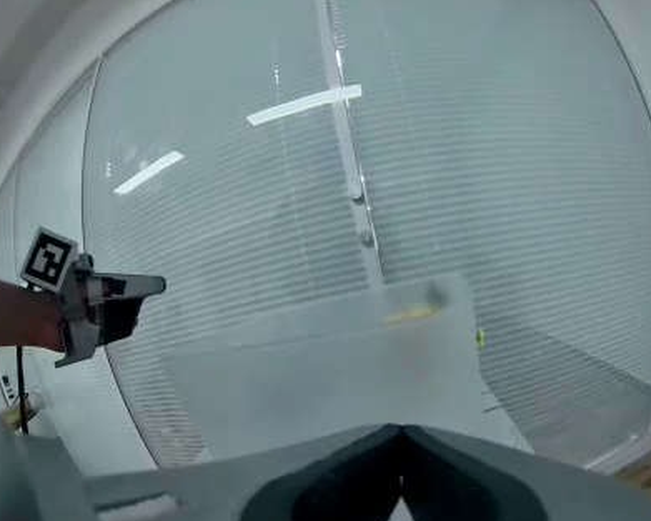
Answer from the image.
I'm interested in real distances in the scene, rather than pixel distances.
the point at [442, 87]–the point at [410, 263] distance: 50cm.
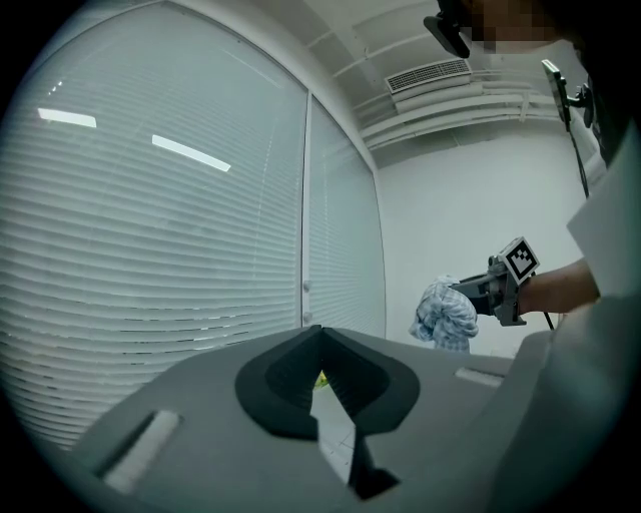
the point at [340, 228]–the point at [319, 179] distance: 27cm.
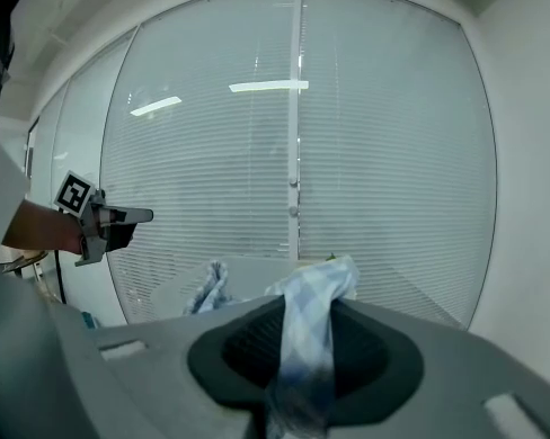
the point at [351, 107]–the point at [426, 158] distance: 38cm.
